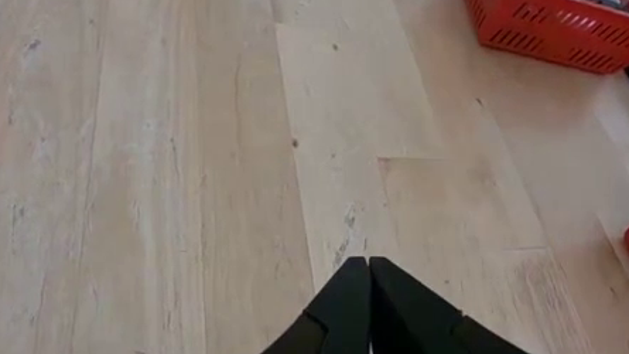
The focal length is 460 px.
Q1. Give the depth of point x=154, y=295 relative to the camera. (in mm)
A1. I'd say 180 millimetres.

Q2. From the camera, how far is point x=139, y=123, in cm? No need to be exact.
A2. The depth is 22 centimetres.

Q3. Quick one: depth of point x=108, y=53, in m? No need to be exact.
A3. 0.24 metres or so.

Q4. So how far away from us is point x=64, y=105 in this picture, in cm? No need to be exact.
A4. Around 21 centimetres.

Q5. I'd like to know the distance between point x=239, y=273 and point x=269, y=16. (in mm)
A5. They're about 170 millimetres apart.

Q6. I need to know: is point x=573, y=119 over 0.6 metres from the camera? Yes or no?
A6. no

